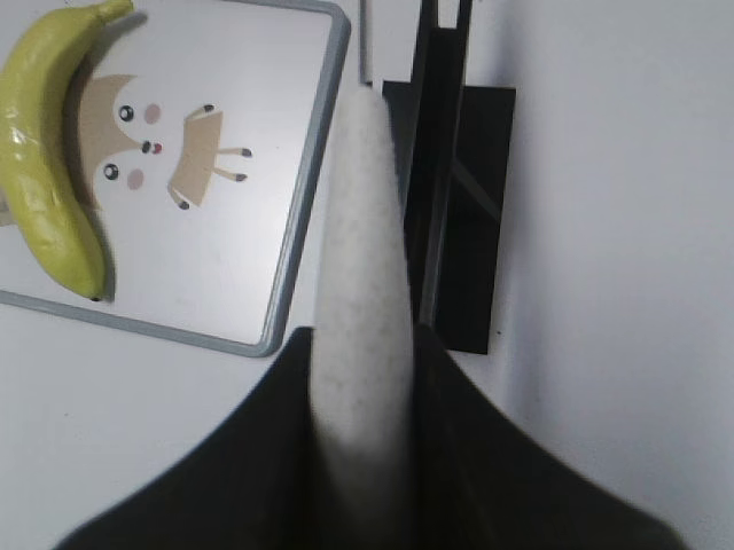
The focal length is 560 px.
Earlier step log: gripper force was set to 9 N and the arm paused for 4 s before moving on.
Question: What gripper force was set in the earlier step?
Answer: 9 N

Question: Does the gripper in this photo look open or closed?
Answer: It looks closed

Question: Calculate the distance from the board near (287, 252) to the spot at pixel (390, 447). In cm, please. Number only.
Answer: 24.6

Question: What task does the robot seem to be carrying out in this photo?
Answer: The gripper seems to be handling or reaching for a thin grey rod next to a black object, though the exact goal isn't clear.

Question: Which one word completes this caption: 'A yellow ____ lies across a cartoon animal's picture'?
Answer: Banana

